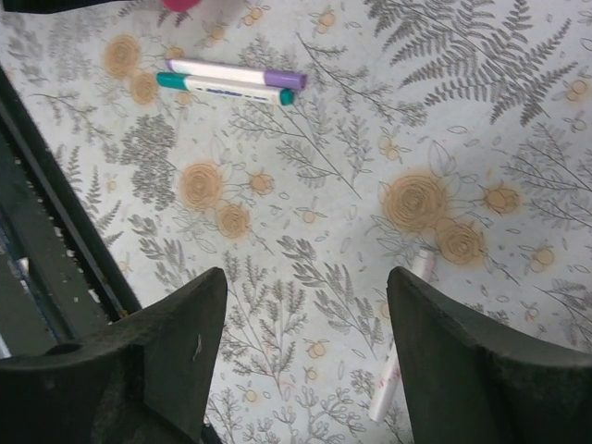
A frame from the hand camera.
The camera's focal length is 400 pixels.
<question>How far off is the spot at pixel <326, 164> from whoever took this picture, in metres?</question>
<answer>0.300</answer>
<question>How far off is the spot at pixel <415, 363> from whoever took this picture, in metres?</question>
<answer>0.109</answer>
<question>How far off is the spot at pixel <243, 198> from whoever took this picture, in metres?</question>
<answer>0.322</answer>
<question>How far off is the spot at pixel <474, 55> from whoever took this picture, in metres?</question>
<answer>0.268</answer>
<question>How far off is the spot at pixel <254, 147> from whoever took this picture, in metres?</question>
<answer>0.320</answer>
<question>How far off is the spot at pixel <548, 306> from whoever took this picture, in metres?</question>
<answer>0.248</answer>
